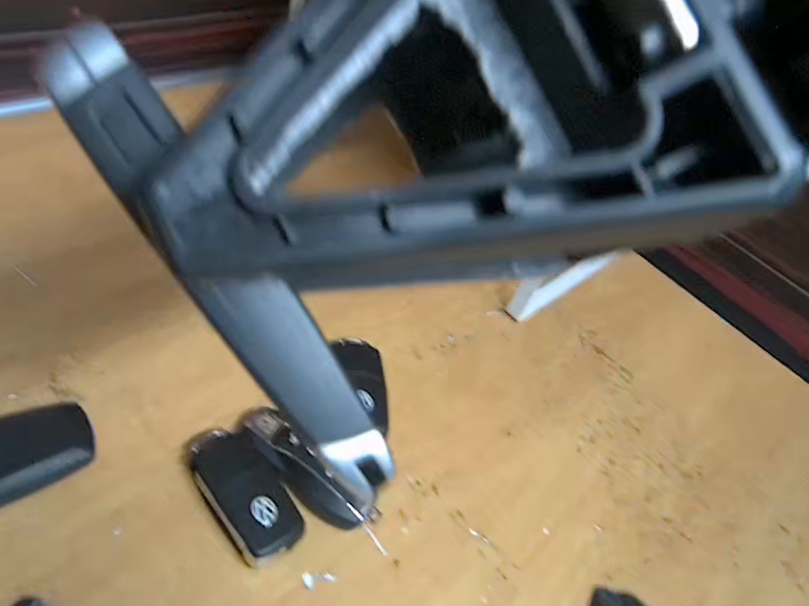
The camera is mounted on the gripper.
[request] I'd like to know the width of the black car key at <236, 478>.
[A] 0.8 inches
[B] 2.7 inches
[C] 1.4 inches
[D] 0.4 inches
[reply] C
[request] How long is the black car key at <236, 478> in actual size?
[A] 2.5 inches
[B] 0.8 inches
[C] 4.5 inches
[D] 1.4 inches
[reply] A
